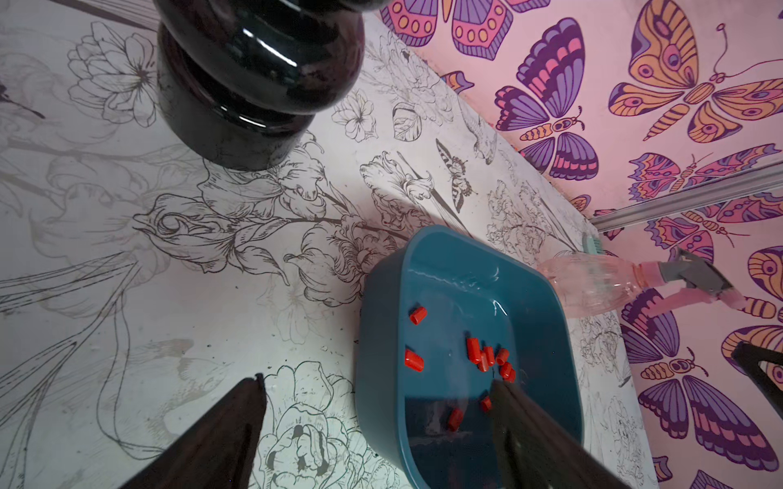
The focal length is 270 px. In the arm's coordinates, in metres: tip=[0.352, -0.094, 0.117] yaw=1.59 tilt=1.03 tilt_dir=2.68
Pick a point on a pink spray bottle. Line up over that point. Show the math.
Pink spray bottle: pixel (596, 282)
Spot straight below the gripper: (273, 381)
Offset right in the picture: about 0.390 m
Offset up in the picture: about 0.101 m
Picture right, in the arm's axes = (cos(yaw), sin(yaw)) = (cos(1.59), sin(1.59)) = (-0.019, 1.000)
Picture up, in the arm's axes = (-sin(yaw), cos(yaw)) = (-1.000, -0.019)
Move = offset right * picture right + offset up * picture up = 0.390 * (-0.019, 1.000) + 0.101 * (-1.000, -0.019) = (-0.108, 0.388) m
New position = tip + move = (0.352, -0.094) + (-0.108, 0.388) = (0.244, 0.294) m
Length of the move = sqrt((-0.108)^2 + 0.388^2) = 0.403 m
Lined up to begin with (within 0.02 m)? 0.403 >= 0.02, so no
